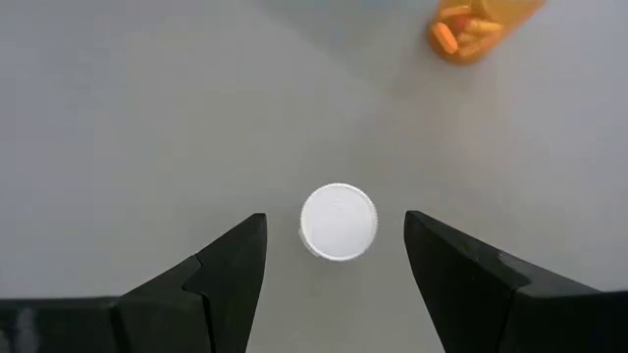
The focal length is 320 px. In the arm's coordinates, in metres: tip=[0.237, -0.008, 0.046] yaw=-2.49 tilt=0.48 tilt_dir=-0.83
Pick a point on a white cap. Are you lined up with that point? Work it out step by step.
White cap: at (338, 223)
Where the gripper would land: (343, 228)
Error right in the image ≈ -0.002 m
Error up in the image ≈ 0.002 m
Image right, in the arm's axes = (cos(yaw), sin(yaw)) = (cos(-2.49), sin(-2.49)) = (-0.795, -0.606)
Image up, in the arm's axes = (-sin(yaw), cos(yaw)) = (0.606, -0.795)
Move = error right × image right + error up × image up = -0.002 × (-0.795, -0.606) + 0.002 × (0.606, -0.795) = (0.003, 0.000) m
Target = tip + move = (0.237, -0.008) + (0.003, 0.000) = (0.240, -0.008) m
Distance to move = √(0.003² + 0.000²) = 0.003 m
Lined up (within 0.02 m)? 0.003 < 0.02, so yes
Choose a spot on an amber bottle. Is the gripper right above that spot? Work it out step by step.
Amber bottle: at (471, 24)
Where the gripper would land: (343, 228)
Error right in the image ≈ 0.068 m
Error up in the image ≈ 0.101 m
Image right, in the arm's axes = (cos(yaw), sin(yaw)) = (cos(-2.49), sin(-2.49)) = (-0.795, -0.606)
Image up, in the arm's axes = (-sin(yaw), cos(yaw)) = (0.606, -0.795)
Move = error right × image right + error up × image up = 0.068 × (-0.795, -0.606) + 0.101 × (0.606, -0.795) = (0.007, -0.122) m
Target = tip + move = (0.237, -0.008) + (0.007, -0.122) = (0.244, -0.130) m
Distance to move = √(0.007² + (-0.122)²) = 0.122 m
Lined up (within 0.02 m)? 0.122 ≥ 0.02, so no
